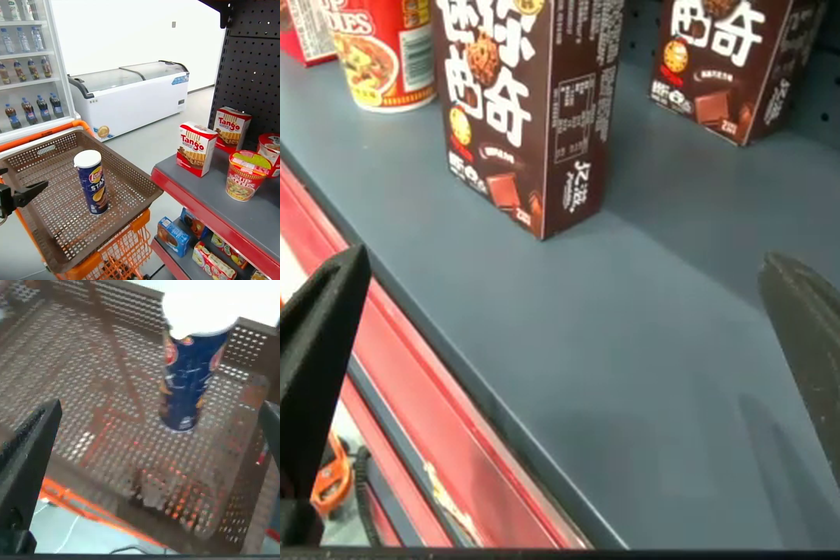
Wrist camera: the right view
Measure the straight-line distance from the cup noodles at (386,64) to the point at (479,273).
Approx. 7.6 in.
Is the cup noodles at (386,64) more in the foreground than the point at (322,352)? True or false?
False.
Need depth of the point at (479,273) from the camera.
Approx. 10.6 in.
Depth estimate for the point at (664,279), please.
Approx. 10.7 in.
Can you tell how much farther the camera is from the point at (749,62) than from the point at (722,319)?
Approx. 3.2 in.
Please tell me the depth of the point at (288,527) as seen from the camera.
Approx. 2.3 in.
